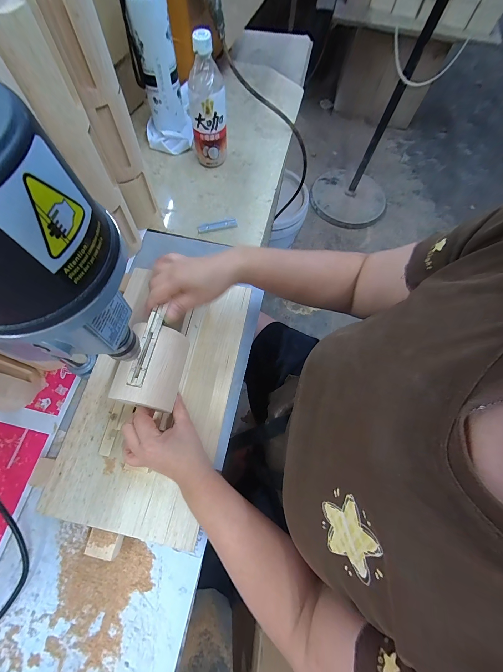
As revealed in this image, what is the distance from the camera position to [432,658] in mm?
111

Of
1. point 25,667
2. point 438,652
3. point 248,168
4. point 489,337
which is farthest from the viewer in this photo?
point 248,168

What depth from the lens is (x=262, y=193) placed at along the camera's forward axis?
0.59m

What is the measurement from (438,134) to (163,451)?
2538 millimetres

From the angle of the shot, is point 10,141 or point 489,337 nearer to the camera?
point 10,141

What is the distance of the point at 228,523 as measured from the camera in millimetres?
254

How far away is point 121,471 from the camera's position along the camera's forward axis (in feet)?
1.05

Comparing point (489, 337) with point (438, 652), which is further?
point (489, 337)

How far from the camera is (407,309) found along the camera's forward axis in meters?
0.22

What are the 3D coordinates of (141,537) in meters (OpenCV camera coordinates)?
(-0.140, 0.256, 0.291)

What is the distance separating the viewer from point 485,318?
0.17 metres

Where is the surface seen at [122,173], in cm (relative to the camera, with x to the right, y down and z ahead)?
(-21.2, -25.7, 43.1)

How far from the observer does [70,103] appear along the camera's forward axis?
309mm

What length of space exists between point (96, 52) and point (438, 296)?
45.2 cm

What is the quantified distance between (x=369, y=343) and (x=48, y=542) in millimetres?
467

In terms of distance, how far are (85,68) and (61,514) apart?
0.55m

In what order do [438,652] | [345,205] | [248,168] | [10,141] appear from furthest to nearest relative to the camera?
[345,205] > [248,168] > [438,652] > [10,141]

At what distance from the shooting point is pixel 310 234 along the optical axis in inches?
57.15

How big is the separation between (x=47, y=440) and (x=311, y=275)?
0.45 meters

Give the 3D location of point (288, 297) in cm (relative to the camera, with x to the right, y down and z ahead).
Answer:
(4.9, -4.8, 37.1)

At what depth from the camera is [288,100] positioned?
0.73 metres

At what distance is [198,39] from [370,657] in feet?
2.47

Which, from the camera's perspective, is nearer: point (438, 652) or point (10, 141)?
point (10, 141)
